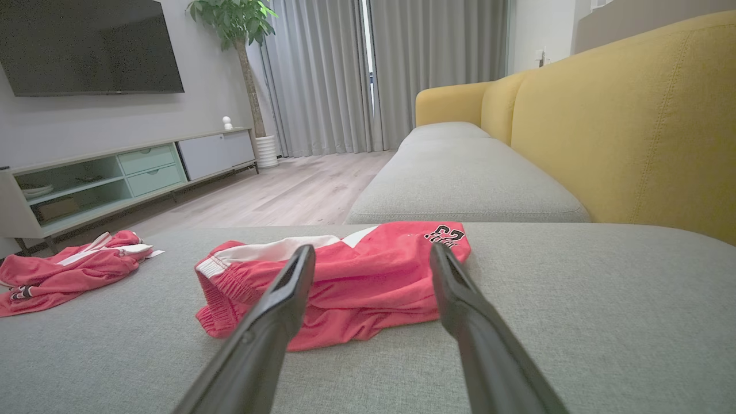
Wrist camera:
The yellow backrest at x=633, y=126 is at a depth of 0.504 meters.
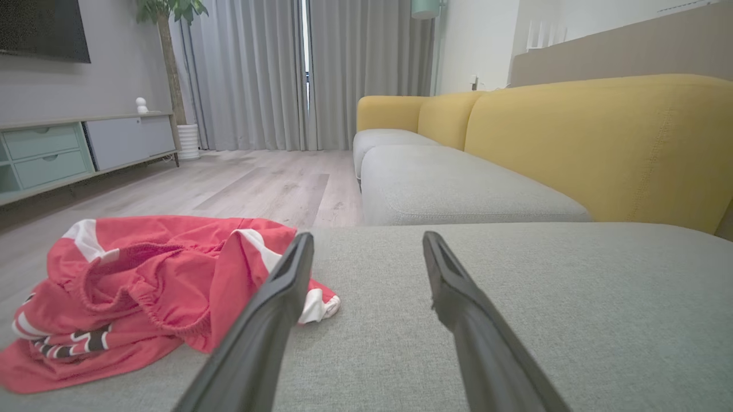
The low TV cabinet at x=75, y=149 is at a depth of 1.611 meters.
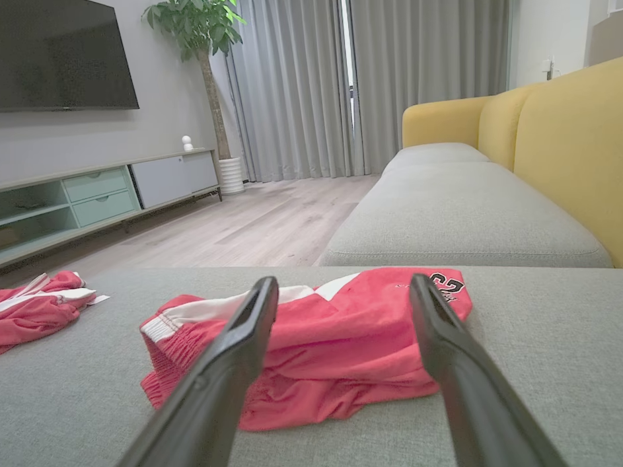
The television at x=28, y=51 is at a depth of 2.040 meters.
